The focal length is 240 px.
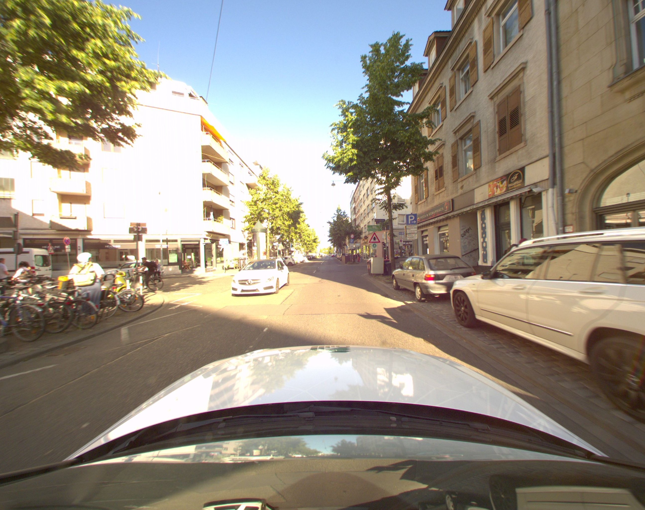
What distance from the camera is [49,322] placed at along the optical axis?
4822 millimetres

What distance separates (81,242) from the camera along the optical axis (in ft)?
66.6

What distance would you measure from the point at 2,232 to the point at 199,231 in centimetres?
1274

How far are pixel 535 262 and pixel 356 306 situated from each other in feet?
15.0

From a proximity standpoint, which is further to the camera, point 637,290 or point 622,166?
point 622,166

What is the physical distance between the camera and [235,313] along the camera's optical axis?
6625 mm

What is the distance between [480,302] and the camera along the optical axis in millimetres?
4278

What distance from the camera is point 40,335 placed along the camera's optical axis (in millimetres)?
4706

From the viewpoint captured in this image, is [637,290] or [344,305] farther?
[344,305]

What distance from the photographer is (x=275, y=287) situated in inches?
384

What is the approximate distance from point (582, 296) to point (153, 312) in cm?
946

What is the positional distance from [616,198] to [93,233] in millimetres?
30723

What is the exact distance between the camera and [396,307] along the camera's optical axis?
688 cm

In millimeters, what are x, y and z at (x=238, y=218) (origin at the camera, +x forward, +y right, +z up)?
(33444, -12221, 4861)

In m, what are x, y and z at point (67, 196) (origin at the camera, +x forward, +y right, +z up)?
(20.39, -21.96, 4.74)

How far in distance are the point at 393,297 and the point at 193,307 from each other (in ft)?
21.8

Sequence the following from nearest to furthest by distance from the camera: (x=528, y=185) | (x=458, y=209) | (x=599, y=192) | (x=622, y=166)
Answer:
(x=622, y=166)
(x=599, y=192)
(x=528, y=185)
(x=458, y=209)

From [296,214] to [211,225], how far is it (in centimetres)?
907

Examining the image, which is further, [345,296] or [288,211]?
[288,211]

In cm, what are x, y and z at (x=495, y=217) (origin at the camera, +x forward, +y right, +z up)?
(1036, 721, 153)

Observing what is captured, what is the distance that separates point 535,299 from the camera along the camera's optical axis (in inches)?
121

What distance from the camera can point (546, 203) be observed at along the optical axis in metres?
7.68

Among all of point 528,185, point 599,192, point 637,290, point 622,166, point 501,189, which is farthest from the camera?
point 501,189
